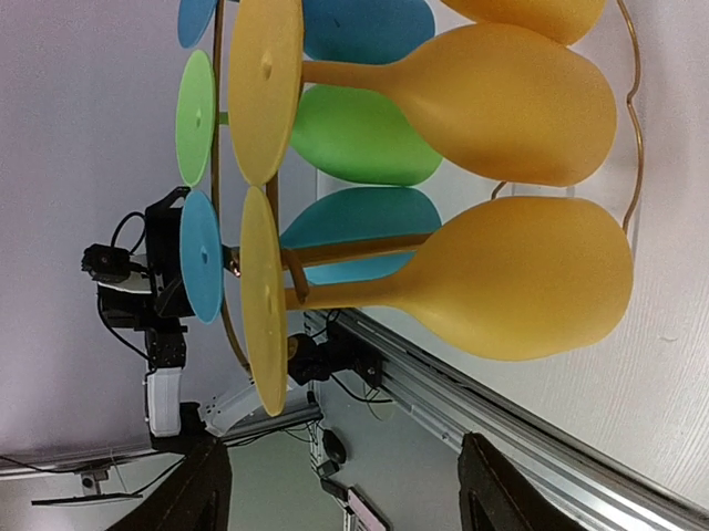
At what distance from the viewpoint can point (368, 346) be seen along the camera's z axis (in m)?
0.700

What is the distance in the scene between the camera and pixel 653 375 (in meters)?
0.270

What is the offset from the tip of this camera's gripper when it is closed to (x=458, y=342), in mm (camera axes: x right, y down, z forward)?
(43, -23, 47)

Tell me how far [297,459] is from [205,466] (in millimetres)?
1085

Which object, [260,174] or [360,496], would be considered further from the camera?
[360,496]

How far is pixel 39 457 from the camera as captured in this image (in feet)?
1.999

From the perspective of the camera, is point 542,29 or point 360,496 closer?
point 542,29

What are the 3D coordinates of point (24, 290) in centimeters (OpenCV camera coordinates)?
(-63.6, 4.8, 56.6)

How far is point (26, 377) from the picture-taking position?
0.587 m

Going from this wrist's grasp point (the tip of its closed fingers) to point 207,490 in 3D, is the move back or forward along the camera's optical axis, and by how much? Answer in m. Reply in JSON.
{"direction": "back", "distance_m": 0.017}

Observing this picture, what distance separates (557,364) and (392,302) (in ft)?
1.089

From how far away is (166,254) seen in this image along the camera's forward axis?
40.4 centimetres

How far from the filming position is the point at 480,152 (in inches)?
5.70

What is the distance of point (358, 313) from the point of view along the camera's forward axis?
747 mm

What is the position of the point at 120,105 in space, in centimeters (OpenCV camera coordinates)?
(-43.3, -30.7, 59.6)

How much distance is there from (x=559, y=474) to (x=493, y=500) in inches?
16.18

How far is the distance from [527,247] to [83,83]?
2.562 ft

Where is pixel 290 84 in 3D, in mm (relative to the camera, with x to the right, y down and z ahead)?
(-14, -46, 88)

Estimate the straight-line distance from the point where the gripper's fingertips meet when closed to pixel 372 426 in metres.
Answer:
0.688

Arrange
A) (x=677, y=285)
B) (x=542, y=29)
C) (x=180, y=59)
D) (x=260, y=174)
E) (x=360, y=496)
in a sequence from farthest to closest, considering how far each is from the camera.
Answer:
(x=360, y=496), (x=180, y=59), (x=677, y=285), (x=542, y=29), (x=260, y=174)

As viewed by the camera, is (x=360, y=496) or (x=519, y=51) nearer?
(x=519, y=51)

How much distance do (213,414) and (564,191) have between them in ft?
2.137

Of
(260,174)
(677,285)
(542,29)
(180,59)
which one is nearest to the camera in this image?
(260,174)

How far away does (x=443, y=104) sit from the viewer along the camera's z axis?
12.9cm

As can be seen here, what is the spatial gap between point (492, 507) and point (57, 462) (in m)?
0.978

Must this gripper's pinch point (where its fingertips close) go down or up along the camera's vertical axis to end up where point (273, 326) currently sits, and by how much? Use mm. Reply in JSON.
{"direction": "up", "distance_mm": 32}

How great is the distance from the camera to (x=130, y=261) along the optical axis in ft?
1.286
